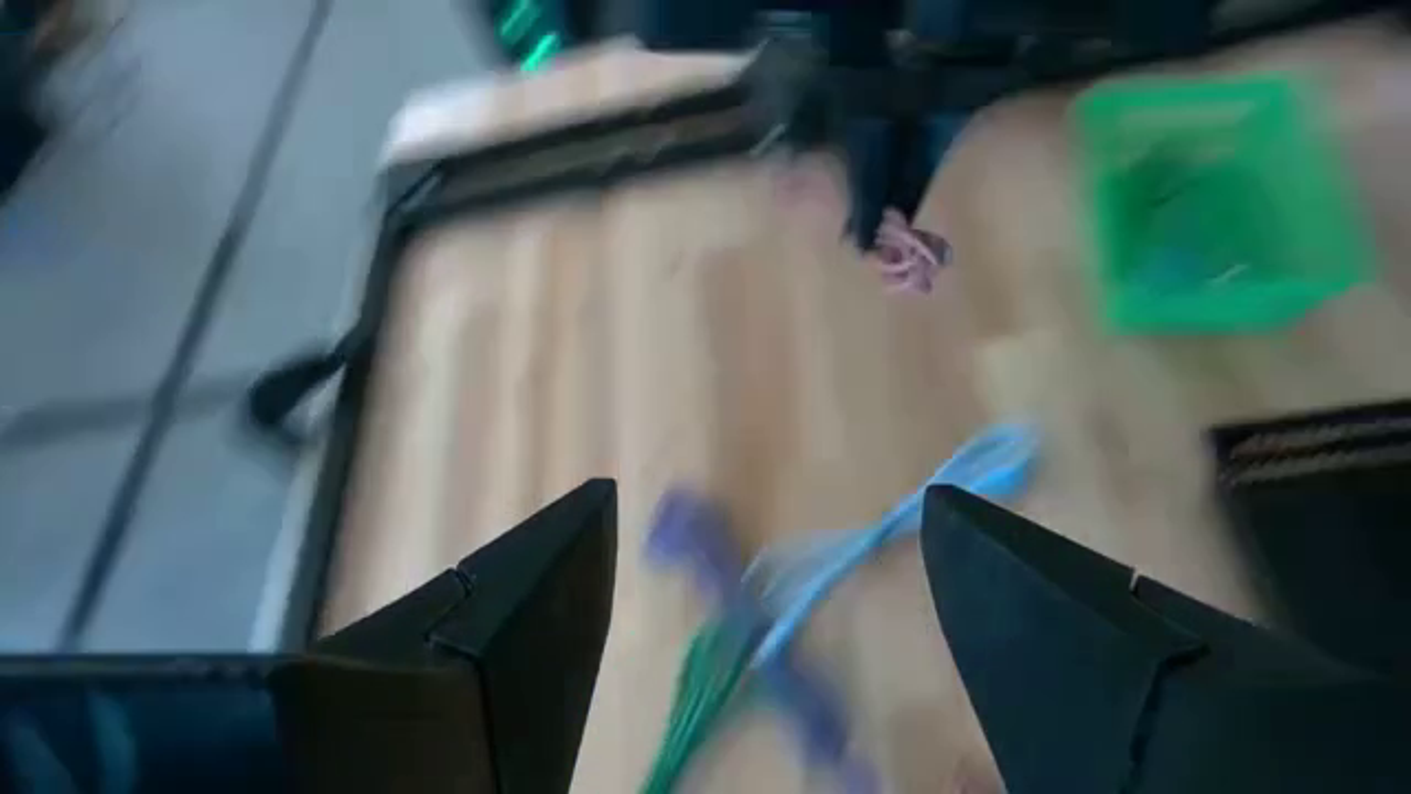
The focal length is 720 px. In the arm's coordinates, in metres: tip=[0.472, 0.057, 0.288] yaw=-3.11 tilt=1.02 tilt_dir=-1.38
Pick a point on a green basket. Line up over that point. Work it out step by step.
Green basket: pixel (1231, 243)
Going straight down, the gripper lands: below the picture
Gap right in the picture ≈ 0.243 m
Gap up in the picture ≈ 0.276 m
Picture right, in the arm's axes = (cos(yaw), sin(yaw)) = (cos(-3.11), sin(-3.11)) = (-1.000, -0.032)
Picture up, in the arm's axes = (-sin(yaw), cos(yaw)) = (0.032, -1.000)
Move = gap right × picture right + gap up × picture up = 0.243 × (-1.000, -0.032) + 0.276 × (0.032, -1.000) = (-0.234, -0.284) m
Goal = tip + move = (0.472, 0.057) + (-0.234, -0.284) = (0.238, -0.227) m
Distance to move = √((-0.234)² + (-0.284)²) = 0.368 m
Lined up already (within 0.02 m)? 0.368 ≥ 0.02, so no
